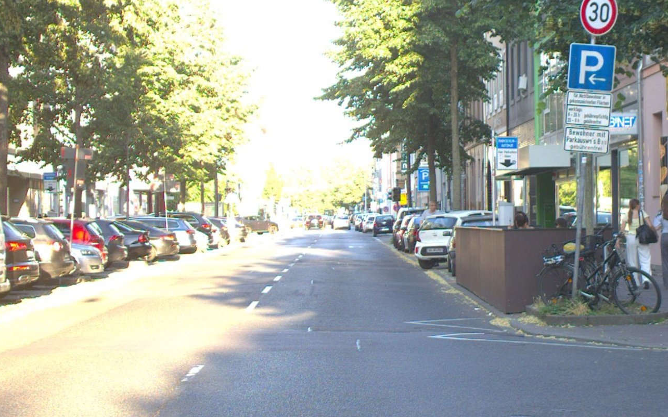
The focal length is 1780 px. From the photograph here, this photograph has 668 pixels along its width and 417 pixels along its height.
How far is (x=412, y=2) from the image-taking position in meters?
50.8

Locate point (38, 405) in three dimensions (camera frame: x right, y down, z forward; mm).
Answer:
(-2393, 1584, 14454)

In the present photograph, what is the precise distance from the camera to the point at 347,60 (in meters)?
65.2

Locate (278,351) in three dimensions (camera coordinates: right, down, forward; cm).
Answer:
(-62, 160, 2003)

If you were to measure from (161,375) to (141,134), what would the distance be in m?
35.9

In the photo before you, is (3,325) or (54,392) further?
(3,325)

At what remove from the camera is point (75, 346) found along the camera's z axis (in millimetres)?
21611

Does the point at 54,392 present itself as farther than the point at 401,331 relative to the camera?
No

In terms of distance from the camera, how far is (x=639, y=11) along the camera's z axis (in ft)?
78.1

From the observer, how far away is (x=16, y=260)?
29.9m

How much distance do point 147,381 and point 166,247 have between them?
43.5 meters

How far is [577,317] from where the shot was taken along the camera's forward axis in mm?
23213

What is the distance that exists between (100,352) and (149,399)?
18.0 feet

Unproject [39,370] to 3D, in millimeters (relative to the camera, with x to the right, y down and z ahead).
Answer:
(-2960, 1621, 17909)

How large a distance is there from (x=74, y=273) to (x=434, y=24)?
16779 mm

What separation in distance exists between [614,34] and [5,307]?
511 inches

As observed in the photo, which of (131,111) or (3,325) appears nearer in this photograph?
(3,325)

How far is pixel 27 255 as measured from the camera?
3165 cm

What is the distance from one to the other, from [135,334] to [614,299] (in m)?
6.29

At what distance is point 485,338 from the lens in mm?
22172

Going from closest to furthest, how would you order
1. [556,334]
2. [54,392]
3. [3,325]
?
1. [54,392]
2. [556,334]
3. [3,325]

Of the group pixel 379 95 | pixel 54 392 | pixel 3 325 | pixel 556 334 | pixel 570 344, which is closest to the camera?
pixel 54 392

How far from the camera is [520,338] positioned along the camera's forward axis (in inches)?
880
